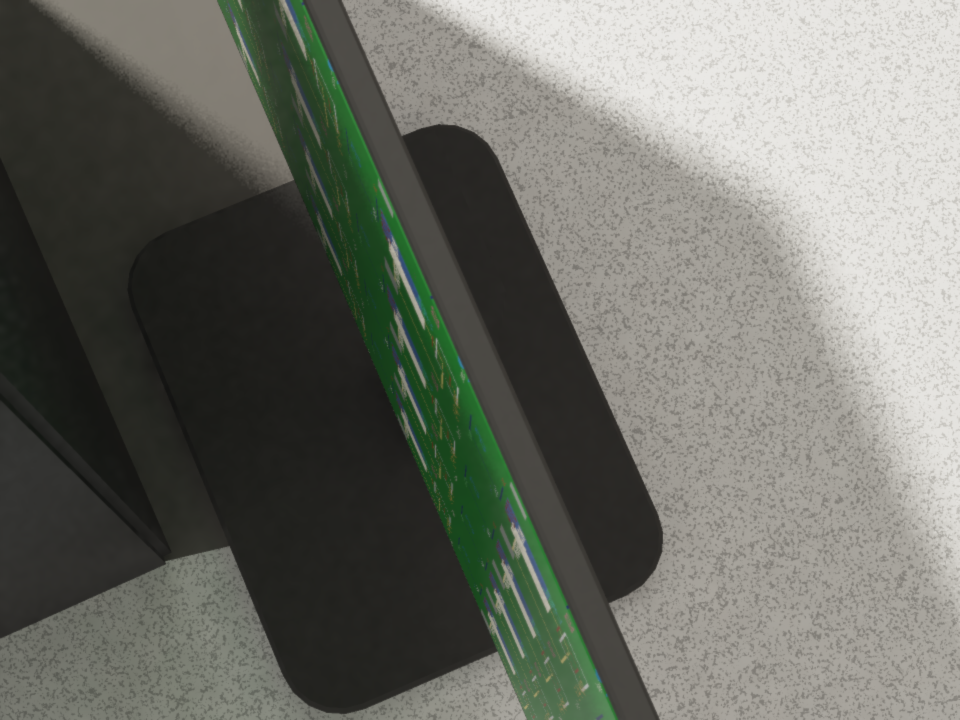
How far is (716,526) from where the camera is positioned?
0.950m

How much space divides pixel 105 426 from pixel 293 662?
0.129 meters

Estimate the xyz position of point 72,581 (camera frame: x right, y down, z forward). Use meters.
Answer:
(-0.160, 0.087, 0.881)

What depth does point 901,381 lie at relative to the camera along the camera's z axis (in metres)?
0.964

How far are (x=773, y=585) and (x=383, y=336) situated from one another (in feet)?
0.889

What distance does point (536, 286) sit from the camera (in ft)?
3.145

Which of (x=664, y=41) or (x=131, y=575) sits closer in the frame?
(x=131, y=575)

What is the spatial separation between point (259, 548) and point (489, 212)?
0.571ft

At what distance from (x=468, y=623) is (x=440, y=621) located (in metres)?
0.012

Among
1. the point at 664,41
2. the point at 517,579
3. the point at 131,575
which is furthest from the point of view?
the point at 664,41

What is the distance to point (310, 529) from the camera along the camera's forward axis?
0.935m

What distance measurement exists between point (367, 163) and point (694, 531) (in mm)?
433

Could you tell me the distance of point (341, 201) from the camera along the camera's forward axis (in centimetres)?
68.5

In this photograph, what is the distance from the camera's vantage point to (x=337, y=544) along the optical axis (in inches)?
36.79

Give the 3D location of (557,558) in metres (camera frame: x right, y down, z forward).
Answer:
(0.018, 0.045, 0.513)

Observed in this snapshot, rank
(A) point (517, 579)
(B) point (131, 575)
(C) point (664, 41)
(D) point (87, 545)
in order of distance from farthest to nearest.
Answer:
(C) point (664, 41) → (B) point (131, 575) → (D) point (87, 545) → (A) point (517, 579)

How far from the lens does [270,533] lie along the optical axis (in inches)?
36.80

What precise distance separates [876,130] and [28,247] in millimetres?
370

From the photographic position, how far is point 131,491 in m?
0.860

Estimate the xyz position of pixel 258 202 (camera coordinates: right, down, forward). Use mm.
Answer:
(-95, -68, 964)

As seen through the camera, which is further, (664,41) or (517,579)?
(664,41)

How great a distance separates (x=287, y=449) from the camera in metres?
0.942
